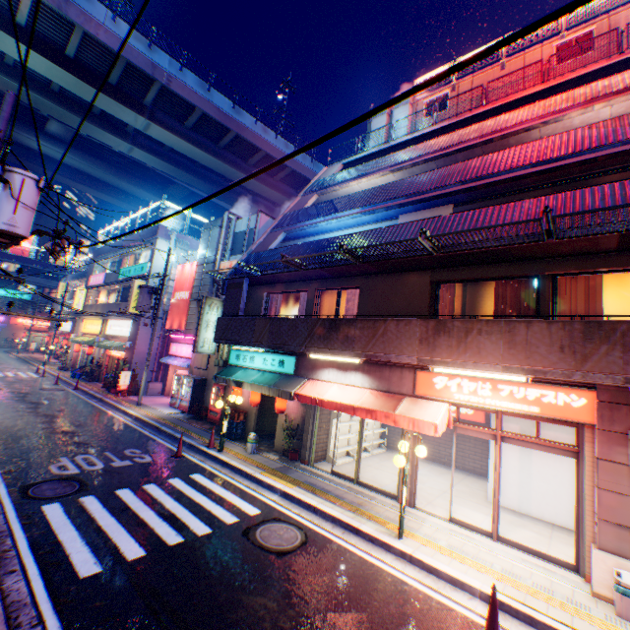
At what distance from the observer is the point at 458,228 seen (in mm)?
9016

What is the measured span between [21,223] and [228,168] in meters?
29.1

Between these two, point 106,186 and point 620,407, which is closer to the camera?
point 620,407

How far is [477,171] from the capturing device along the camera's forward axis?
1084 centimetres

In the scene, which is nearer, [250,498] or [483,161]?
[250,498]

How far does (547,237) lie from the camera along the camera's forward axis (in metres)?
7.25

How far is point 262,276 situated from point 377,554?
34.2 ft

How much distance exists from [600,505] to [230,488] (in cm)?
908

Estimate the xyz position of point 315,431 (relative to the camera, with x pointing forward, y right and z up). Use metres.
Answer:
(12.12, 0.02, -4.49)

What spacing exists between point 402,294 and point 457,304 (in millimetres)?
1730

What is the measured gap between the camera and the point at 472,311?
970cm

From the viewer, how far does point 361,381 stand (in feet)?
34.9

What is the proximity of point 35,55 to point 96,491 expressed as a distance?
30.9 m

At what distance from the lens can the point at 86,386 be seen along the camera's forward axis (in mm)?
23500

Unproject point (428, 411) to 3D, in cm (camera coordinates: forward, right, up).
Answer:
(873, 315, -269)

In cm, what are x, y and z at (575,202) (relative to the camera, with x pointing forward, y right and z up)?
(757, 626, 271)

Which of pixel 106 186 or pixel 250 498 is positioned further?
pixel 106 186

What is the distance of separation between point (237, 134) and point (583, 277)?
31296 mm

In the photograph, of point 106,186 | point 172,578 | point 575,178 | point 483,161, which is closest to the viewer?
point 172,578

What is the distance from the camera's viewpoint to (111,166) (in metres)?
40.9

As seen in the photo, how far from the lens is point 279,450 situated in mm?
13281

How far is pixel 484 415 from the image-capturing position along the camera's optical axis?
44.6 ft

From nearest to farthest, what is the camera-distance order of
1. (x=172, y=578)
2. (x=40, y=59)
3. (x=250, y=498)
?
(x=172, y=578)
(x=250, y=498)
(x=40, y=59)
